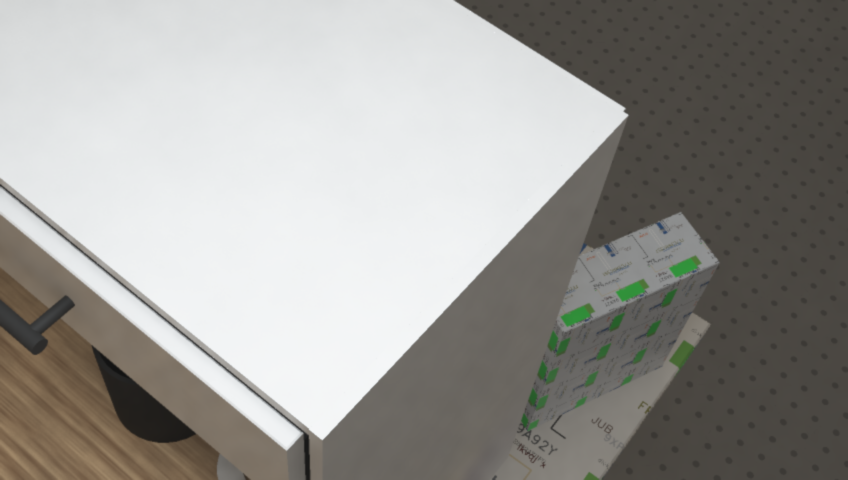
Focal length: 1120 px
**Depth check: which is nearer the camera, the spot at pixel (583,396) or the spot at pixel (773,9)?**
the spot at pixel (583,396)

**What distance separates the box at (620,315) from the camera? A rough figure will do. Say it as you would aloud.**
nine hundred seventy-three millimetres

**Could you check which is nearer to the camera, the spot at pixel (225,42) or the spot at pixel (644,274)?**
the spot at pixel (225,42)

